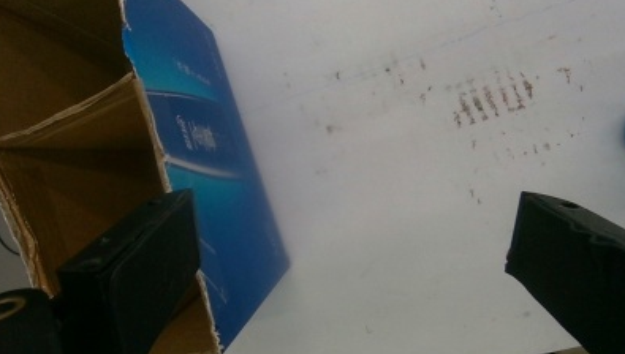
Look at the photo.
- Tell me the distance from the viewpoint to the surface at (53, 64).
- 25.7 cm, roughly.
- distance from the surface at (603, 64) to the surface at (154, 16)?
- It comes to 36.3 cm.
- distance from camera to the surface at (154, 16)?
- Maybe 22.0 cm.
- Taking depth into account, what's the distance between the surface at (429, 32) and the surface at (11, 68)?
- Approximately 32.0 cm.
- the depth at the surface at (11, 68)?
- Around 22.4 cm.
